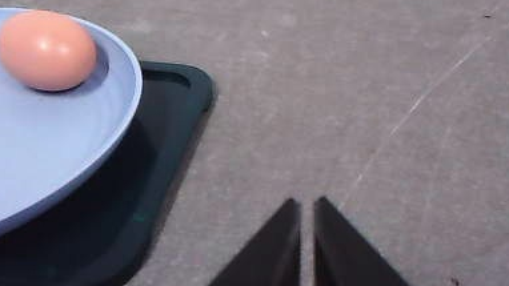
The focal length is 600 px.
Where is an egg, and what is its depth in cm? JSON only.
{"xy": [43, 47], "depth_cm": 31.8}
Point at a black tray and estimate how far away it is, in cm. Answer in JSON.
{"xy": [81, 249], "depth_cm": 25.6}
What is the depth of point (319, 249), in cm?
10.0
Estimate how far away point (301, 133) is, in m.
0.330
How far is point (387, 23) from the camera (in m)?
0.442
